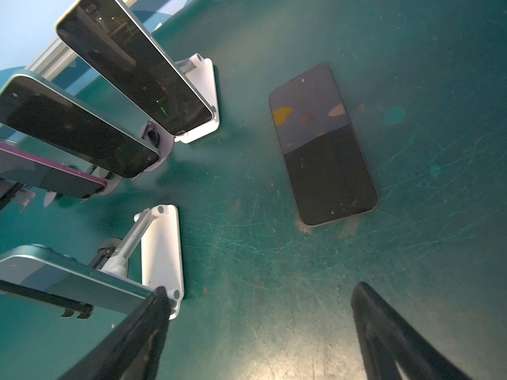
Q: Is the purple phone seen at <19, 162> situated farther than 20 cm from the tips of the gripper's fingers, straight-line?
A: yes
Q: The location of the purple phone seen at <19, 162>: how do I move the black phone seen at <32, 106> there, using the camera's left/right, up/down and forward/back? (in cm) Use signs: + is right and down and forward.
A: [-6.9, 4.8, 5.1]
